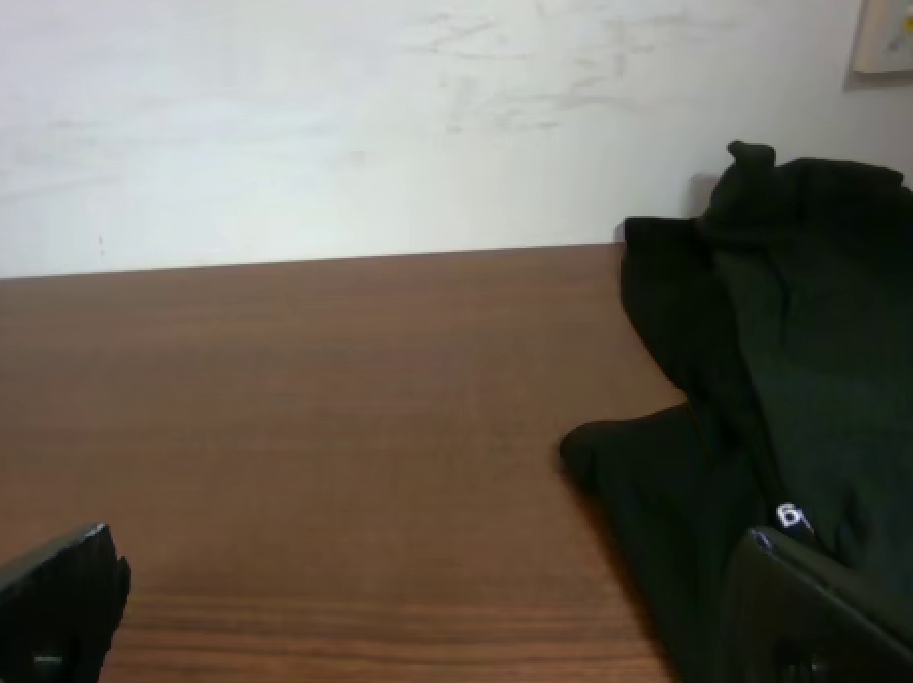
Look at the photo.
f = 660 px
Question: Along the viewing direction, how far away is the black garment at (869, 363)? Use cm.
Answer: 38.3

Question: Tell me whether the black garment at (869, 363) sits left of the fingers.
Answer: No.

